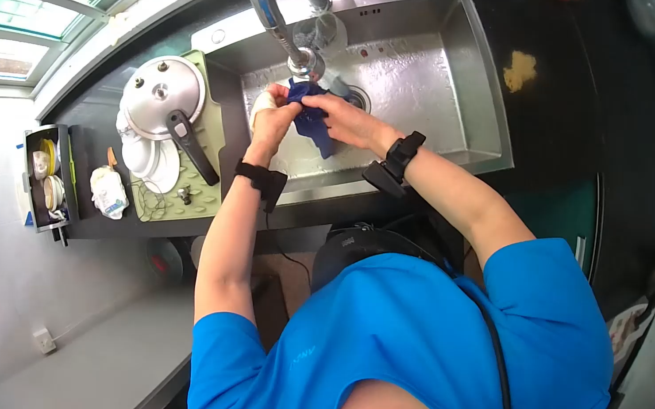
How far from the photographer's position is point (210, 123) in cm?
54.8

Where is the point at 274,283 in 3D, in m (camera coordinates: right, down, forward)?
(-0.301, 0.456, 1.500)

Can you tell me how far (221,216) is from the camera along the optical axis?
36.1 cm

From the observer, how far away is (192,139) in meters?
0.511

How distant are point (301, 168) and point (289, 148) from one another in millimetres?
64

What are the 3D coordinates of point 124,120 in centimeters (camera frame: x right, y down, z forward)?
(-47.5, -18.5, 48.3)

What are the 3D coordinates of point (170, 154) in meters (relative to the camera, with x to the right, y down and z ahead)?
(-0.377, -0.114, 0.569)

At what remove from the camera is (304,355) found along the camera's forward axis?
244mm

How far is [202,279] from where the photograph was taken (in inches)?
12.79

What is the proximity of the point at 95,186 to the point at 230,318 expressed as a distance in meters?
0.702

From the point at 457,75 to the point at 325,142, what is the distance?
39.6 centimetres

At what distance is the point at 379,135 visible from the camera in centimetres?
38.7

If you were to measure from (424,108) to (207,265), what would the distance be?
0.616 metres

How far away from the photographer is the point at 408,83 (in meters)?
0.644

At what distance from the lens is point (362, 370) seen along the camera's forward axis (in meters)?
0.194

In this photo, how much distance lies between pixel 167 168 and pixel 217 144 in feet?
0.491

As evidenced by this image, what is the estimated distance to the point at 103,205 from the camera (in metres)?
0.609
